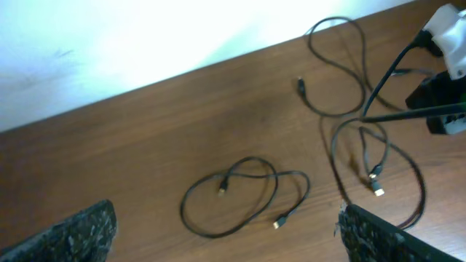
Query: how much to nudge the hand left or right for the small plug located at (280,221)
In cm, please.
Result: Just about 9.4 cm right.
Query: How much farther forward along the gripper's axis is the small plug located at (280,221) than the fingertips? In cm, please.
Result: 27.2 cm or so.
